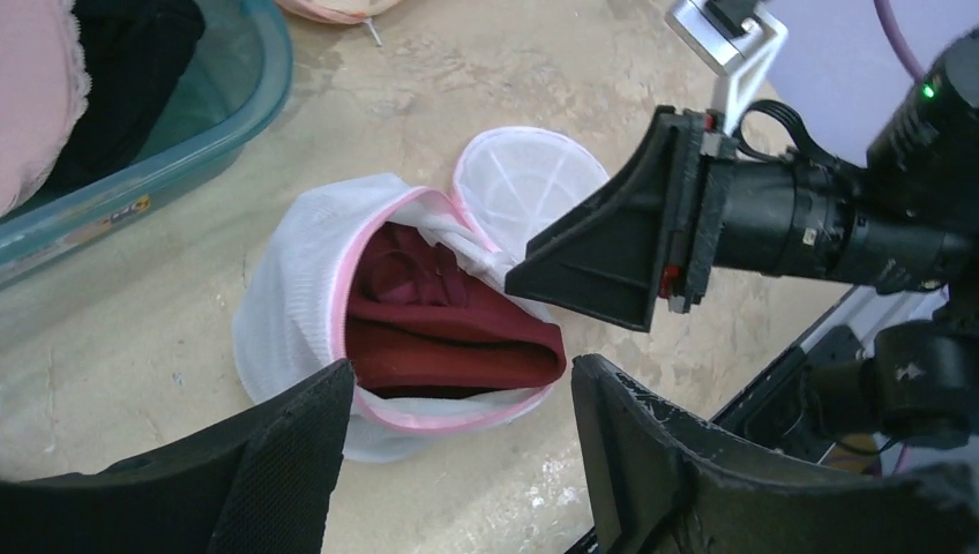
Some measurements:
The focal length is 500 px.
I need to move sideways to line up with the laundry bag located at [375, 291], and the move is 2.3 in to the left.
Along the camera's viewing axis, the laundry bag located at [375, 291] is 10.7 in out.
